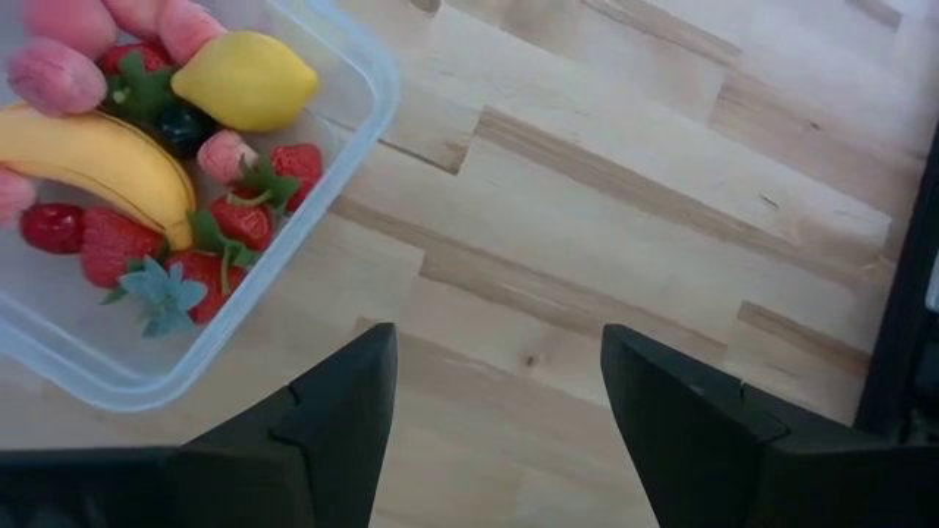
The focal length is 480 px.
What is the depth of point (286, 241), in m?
0.176
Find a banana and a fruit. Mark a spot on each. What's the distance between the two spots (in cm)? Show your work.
Banana: at (85, 151), depth: about 19.8 cm
Fruit: at (245, 79), depth: about 20.8 cm
Offset across the image: about 7.1 cm
Depth offset = 20.8 - 19.8 = 1.0 cm
Distance = sqrt(offset across the image^2 + depth offset^2) = sqrt(7.1^2 + 1.0^2) = 7.2 cm
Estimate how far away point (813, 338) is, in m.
0.289
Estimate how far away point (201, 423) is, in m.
0.232
